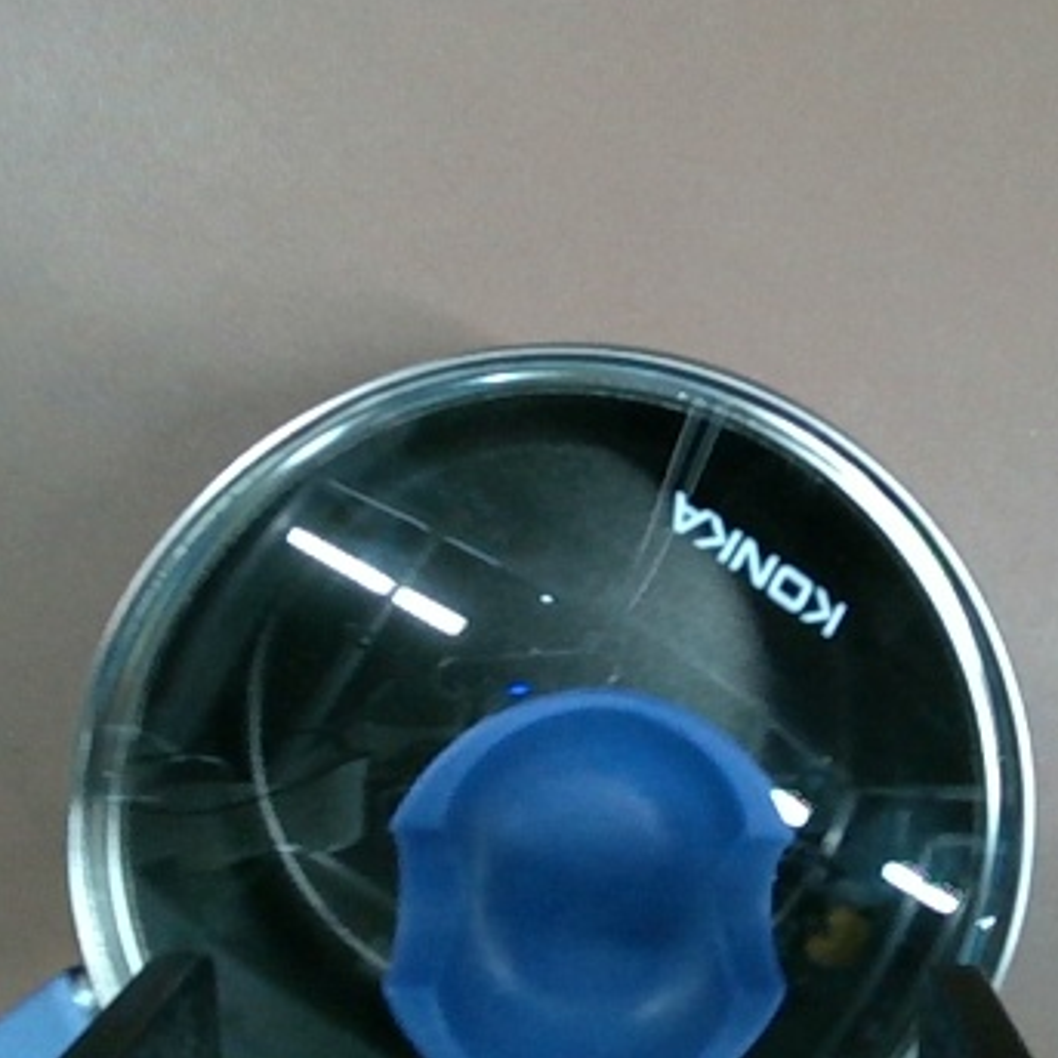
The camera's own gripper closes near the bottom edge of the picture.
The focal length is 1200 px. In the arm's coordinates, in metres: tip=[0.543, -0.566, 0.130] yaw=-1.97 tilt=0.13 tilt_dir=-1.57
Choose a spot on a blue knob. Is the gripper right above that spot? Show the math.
Blue knob: at (575, 911)
Going straight down, the gripper lands at: (568, 1024)
Error right in the picture ≈ 0.001 m
Error up in the picture ≈ 0.015 m
Picture right, in the arm's axes = (cos(yaw), sin(yaw)) = (cos(-1.97), sin(-1.97)) = (-0.389, -0.921)
Picture up, in the arm's axes = (-sin(yaw), cos(yaw)) = (0.921, -0.389)
Move = error right × picture right + error up × picture up = 0.001 × (-0.389, -0.921) + 0.015 × (0.921, -0.389) = (0.013, -0.007) m
New position = tip + move = (0.543, -0.566) + (0.013, -0.007) = (0.556, -0.573) m
Distance to move = √(0.013² + (-0.007)²) = 0.015 m
Lined up (within 0.02 m)? 0.015 < 0.02, so yes
